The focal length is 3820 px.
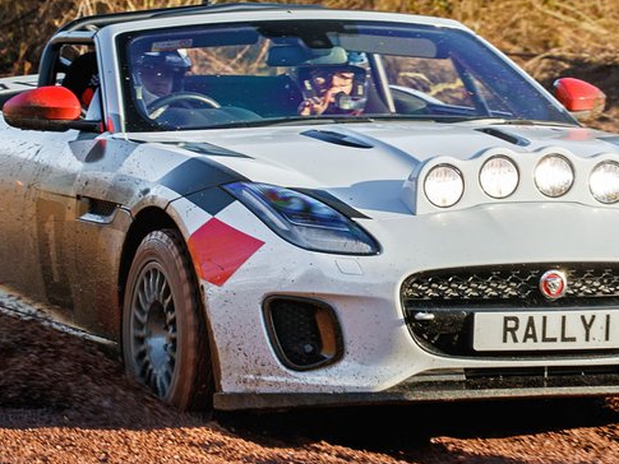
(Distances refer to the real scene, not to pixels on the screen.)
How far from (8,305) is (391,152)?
2.79m

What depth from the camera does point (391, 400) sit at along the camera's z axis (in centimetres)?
1084

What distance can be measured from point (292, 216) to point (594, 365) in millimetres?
1002

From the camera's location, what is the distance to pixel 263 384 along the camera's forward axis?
10959mm

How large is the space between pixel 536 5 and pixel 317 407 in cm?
2487

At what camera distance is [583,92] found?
14389mm

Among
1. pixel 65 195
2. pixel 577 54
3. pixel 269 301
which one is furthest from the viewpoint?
pixel 577 54

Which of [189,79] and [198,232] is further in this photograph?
[189,79]

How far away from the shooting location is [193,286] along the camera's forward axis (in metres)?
11.2

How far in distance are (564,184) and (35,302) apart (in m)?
3.03

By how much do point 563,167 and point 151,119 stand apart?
7.18 feet

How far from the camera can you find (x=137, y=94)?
13.3 metres

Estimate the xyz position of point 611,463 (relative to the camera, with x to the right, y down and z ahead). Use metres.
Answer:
(0.87, 0.66, 10.93)

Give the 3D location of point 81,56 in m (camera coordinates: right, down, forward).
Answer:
(-0.89, -0.68, 14.84)

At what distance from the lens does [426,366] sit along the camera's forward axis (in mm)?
10833

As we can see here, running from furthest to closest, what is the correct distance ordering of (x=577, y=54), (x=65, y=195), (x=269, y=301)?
(x=577, y=54) → (x=65, y=195) → (x=269, y=301)

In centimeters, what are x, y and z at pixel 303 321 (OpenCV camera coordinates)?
(-2, 26, 1092)

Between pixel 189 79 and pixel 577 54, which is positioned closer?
pixel 189 79

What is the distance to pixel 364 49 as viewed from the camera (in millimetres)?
14051

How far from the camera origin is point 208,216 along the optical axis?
36.7 ft

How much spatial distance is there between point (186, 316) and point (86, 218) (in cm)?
157

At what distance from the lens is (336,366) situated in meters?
10.9
